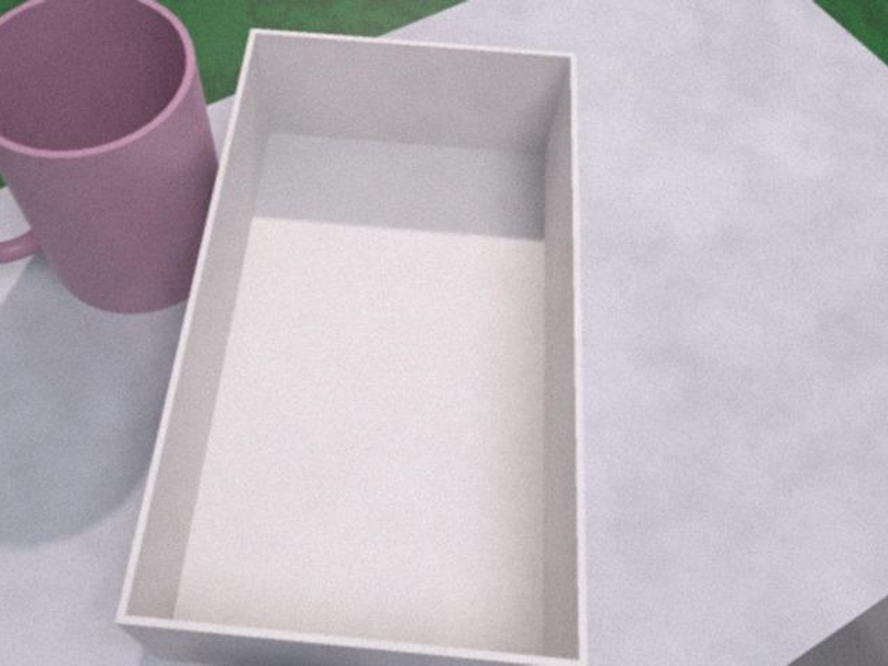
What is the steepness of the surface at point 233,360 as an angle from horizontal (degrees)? 0°
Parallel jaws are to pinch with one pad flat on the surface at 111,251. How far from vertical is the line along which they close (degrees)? 90°
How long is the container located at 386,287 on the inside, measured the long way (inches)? 10 inches
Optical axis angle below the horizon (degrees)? 61°
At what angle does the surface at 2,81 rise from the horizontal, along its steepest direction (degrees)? 90°
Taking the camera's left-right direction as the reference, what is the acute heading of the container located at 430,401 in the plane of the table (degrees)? 87°
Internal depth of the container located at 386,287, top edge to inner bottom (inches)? 3 inches
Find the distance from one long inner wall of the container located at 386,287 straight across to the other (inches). 6 inches
